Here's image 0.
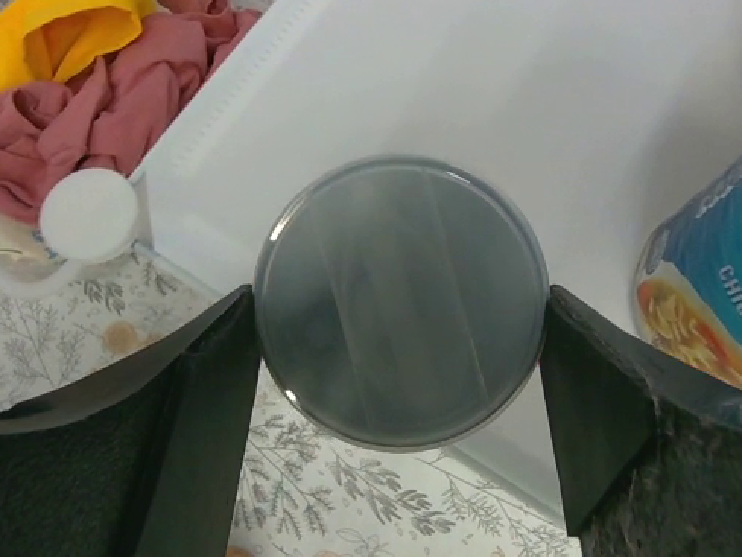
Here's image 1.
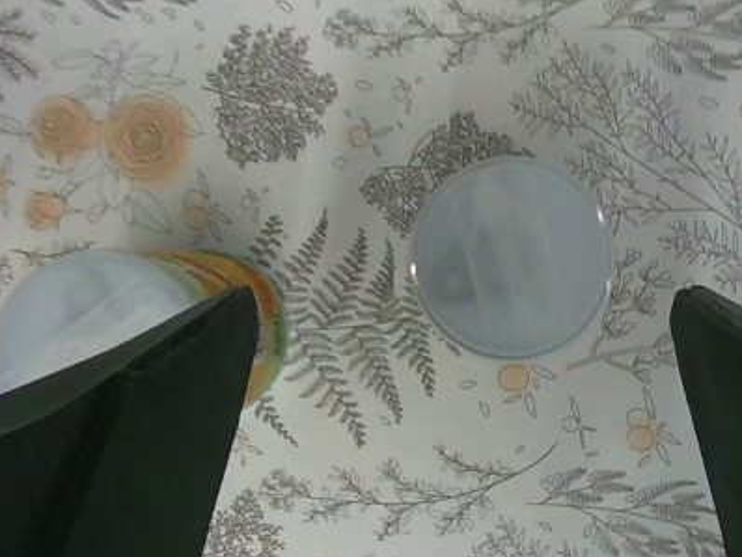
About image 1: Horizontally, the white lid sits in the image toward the right.
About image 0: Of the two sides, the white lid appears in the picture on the left.
